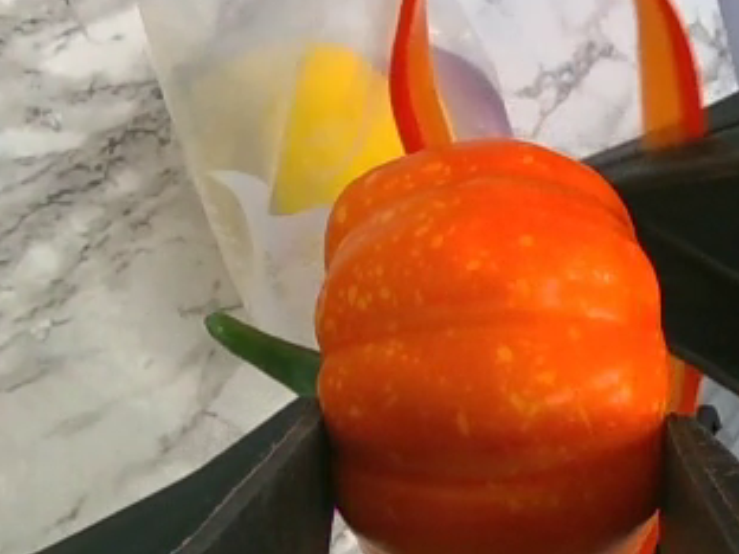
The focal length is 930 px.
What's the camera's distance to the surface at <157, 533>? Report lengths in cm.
9.4

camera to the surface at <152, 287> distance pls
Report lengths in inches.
13.6

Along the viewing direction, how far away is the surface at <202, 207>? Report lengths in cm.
35.4

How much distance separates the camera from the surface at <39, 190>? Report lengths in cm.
32.3

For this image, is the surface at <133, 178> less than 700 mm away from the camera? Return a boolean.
true

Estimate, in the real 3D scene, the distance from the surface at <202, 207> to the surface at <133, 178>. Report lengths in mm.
25

